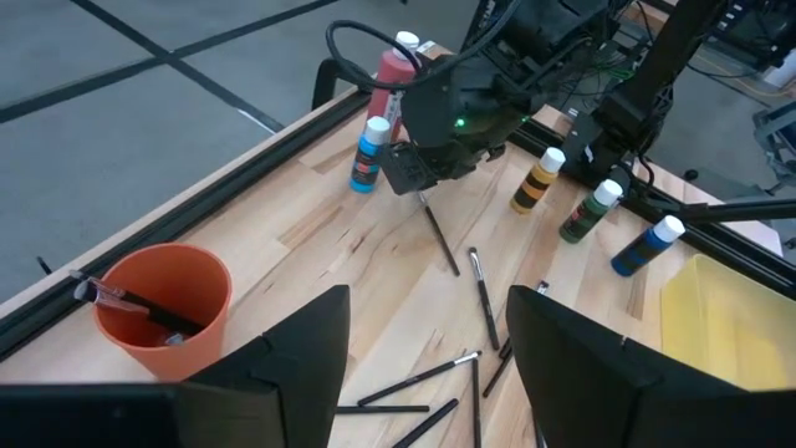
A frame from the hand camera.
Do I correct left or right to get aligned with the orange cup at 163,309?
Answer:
Confirmed: left.
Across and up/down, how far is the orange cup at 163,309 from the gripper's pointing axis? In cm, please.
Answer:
It's 18.8 centimeters left and 10.4 centimeters down in the gripper's frame.
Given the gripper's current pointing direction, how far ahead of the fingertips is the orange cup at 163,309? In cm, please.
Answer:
The orange cup at 163,309: 16.3 centimeters.
